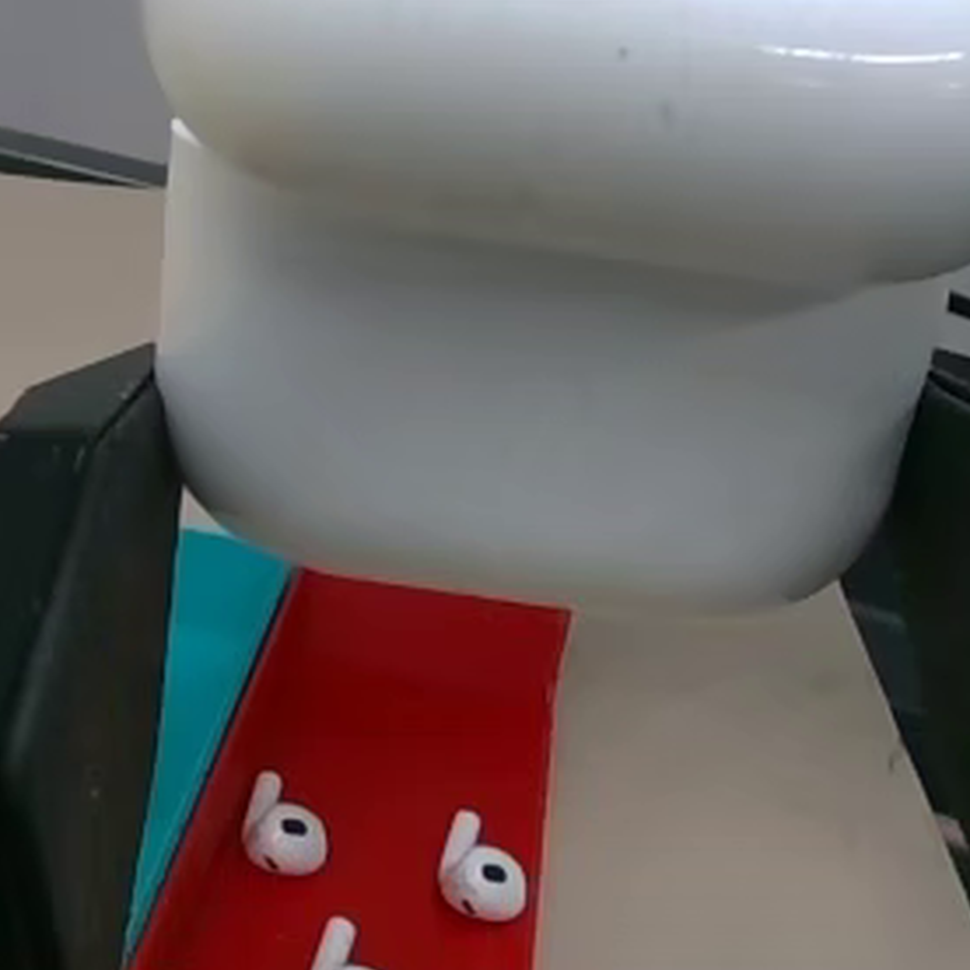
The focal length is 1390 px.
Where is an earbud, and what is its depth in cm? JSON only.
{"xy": [285, 838], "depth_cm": 28.8}
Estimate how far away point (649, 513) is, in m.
0.09
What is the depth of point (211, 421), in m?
0.09
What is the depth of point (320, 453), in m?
0.09
